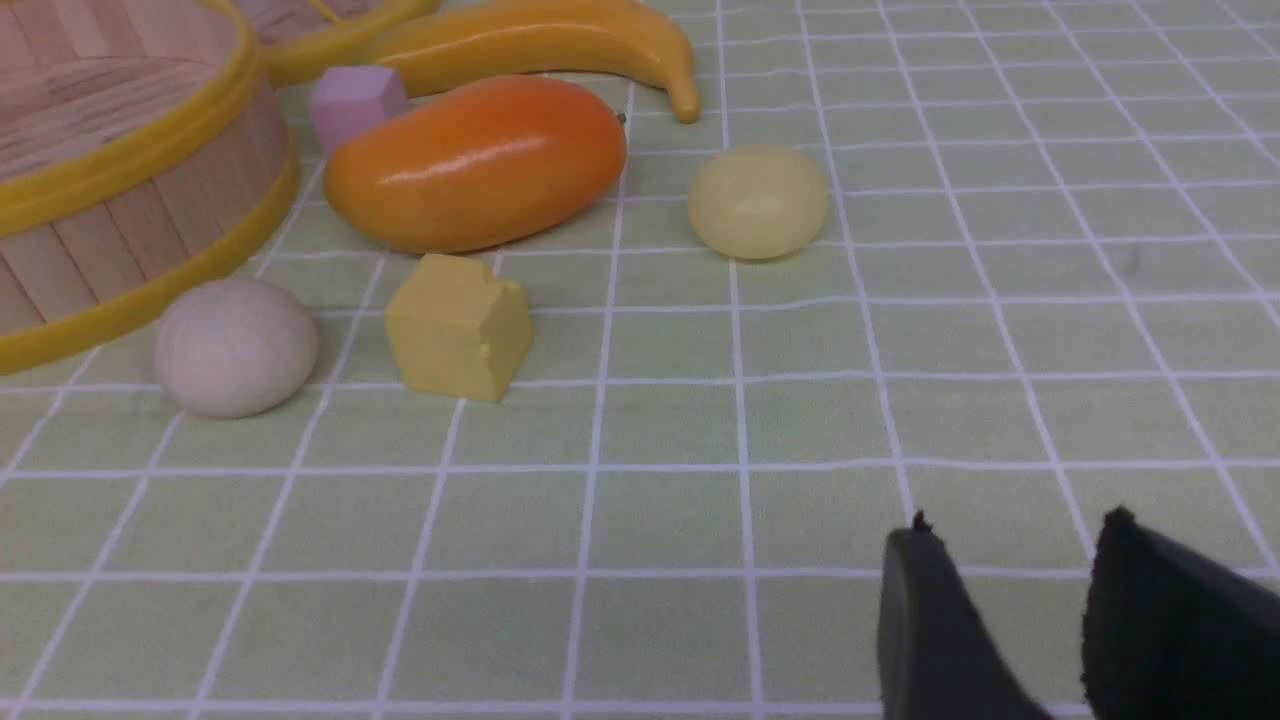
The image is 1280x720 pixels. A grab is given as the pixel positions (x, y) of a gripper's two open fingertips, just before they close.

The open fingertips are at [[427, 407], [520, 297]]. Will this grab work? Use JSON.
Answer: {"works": true}

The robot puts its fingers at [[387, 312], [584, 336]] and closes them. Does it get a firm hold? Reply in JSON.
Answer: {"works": true}

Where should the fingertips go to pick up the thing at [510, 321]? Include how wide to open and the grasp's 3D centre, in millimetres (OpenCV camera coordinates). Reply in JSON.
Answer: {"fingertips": [[365, 334], [587, 335]], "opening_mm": 82, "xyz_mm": [-67, -15, 330]}

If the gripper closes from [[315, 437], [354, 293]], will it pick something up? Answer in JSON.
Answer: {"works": false, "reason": "slips"}

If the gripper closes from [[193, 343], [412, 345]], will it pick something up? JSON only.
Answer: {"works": false, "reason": "blocked"}

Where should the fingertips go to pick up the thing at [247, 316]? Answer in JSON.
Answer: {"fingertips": [[138, 413], [348, 327]]}

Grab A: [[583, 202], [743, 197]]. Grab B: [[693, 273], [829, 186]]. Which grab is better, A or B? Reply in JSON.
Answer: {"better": "B", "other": "finger_hits_object"}

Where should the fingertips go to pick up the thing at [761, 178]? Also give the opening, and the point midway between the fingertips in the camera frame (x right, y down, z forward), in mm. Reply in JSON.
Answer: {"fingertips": [[656, 242], [861, 220]], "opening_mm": 84, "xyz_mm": [40, -59, 367]}

